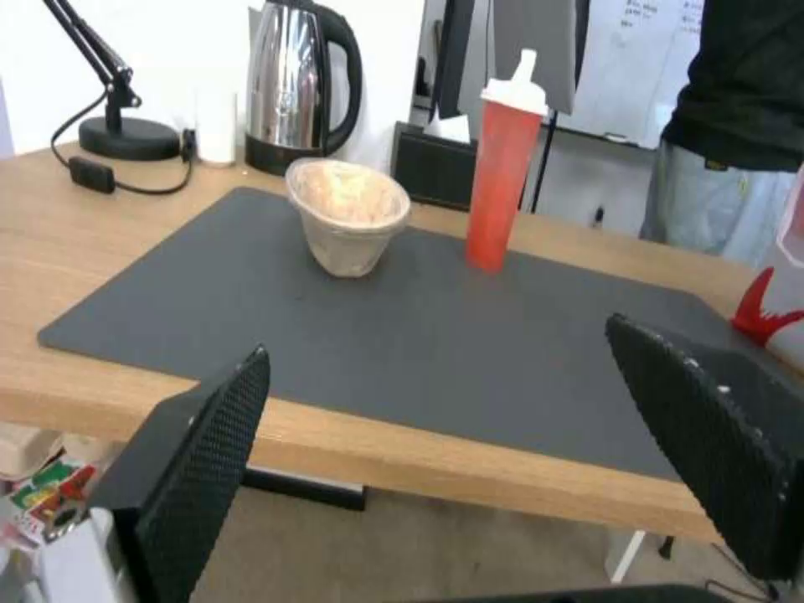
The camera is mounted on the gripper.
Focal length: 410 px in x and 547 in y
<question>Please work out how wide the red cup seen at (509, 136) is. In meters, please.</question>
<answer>Approximately 0.065 meters.</answer>
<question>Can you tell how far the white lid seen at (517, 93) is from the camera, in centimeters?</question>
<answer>Its depth is about 50.8 centimeters.</answer>
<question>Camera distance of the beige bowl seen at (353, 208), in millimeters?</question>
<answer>About 581 millimeters.</answer>
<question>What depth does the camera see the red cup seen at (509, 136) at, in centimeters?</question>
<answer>Around 51.8 centimeters.</answer>
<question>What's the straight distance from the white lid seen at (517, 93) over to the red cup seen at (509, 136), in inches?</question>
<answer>They're about 1.6 inches apart.</answer>
